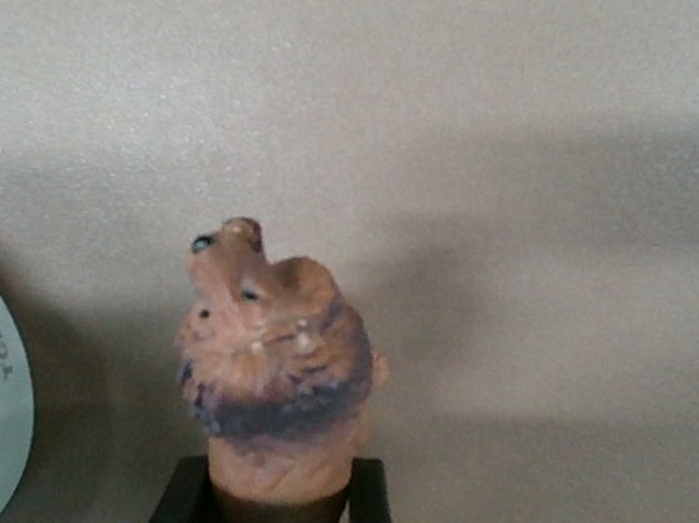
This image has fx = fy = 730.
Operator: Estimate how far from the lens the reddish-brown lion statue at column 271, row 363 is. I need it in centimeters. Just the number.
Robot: 10.8
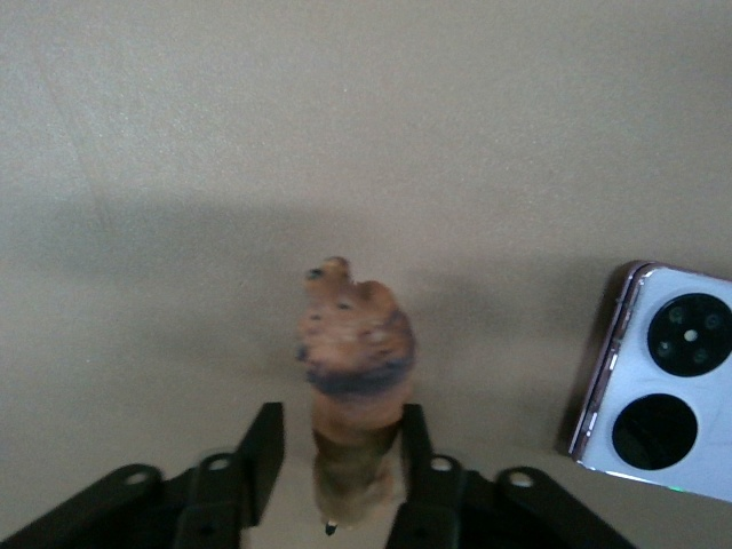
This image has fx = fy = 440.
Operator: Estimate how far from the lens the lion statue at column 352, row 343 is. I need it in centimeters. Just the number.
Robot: 11.9
